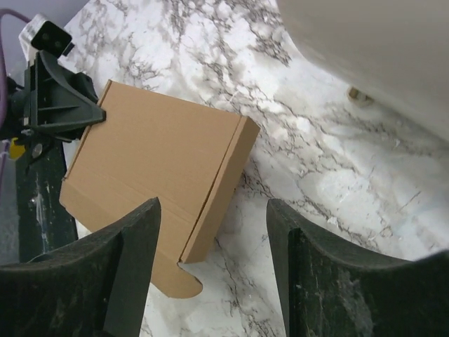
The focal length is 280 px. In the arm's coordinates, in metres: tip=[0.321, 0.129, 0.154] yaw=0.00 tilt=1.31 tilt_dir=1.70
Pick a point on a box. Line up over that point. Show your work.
Box: at (178, 151)
Where the gripper would land: (281, 239)
Offset right in the image ~ -0.065 m
Offset up in the image ~ 0.071 m
Image right, in the arm's axes = (cos(yaw), sin(yaw)) = (cos(0.00), sin(0.00)) = (1.000, 0.000)
Image up, in the arm's axes = (-sin(yaw), cos(yaw)) = (0.000, 1.000)
Move = offset right * image right + offset up * image up = -0.065 * (1.000, 0.000) + 0.071 * (0.000, 1.000) = (-0.065, 0.071) m
Target = tip + move = (0.321, 0.129) + (-0.065, 0.071) = (0.256, 0.200) m
Distance to move = sqrt((-0.065)**2 + 0.071**2) = 0.096 m
Lined up already (within 0.02 m)? 0.096 >= 0.02, so no
